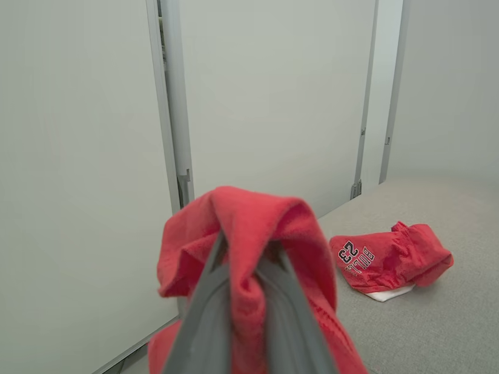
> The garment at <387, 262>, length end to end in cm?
roughly 16.7cm
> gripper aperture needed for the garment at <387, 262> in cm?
roughly 10.5cm
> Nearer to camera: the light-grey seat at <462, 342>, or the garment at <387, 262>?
the light-grey seat
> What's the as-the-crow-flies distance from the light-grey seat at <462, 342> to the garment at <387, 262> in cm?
roughly 14.9cm
